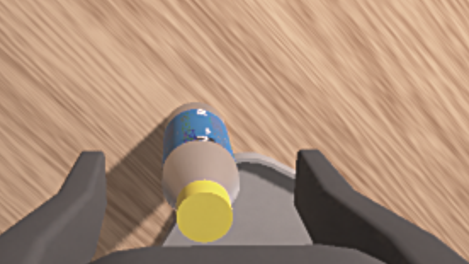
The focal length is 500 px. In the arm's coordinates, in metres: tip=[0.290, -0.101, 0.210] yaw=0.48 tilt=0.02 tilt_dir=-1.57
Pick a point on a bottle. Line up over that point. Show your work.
Bottle: pixel (199, 171)
Going straight down, the gripper lands at: (184, 40)
Error right in the image ≈ 0.006 m
Error up in the image ≈ -0.053 m
Image right, in the arm's axes = (cos(yaw), sin(yaw)) = (cos(0.48), sin(0.48)) = (0.887, 0.462)
Image up, in the arm's axes = (-sin(yaw), cos(yaw)) = (-0.462, 0.887)
Move = error right · image right + error up · image up = 0.006 · (0.887, 0.462) + (-0.053) · (-0.462, 0.887) = (0.030, -0.044) m
Target = tip + move = (0.290, -0.101) + (0.030, -0.044) = (0.320, -0.145) m
Distance to move = √(0.030² + (-0.044)²) = 0.053 m
Lined up already (within 0.02 m)? 0.053 ≥ 0.02, so no
